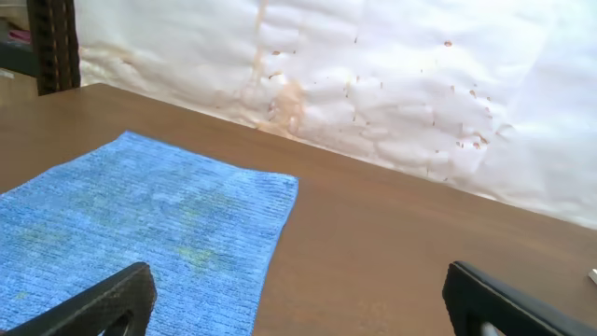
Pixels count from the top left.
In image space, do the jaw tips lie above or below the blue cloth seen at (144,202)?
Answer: below
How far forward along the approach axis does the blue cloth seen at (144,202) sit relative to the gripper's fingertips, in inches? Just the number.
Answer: 8.8
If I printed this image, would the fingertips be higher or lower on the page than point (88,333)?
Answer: higher
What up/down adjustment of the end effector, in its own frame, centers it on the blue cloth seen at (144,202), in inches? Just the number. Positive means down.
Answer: 4.8
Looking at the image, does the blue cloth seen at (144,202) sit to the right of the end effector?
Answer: no
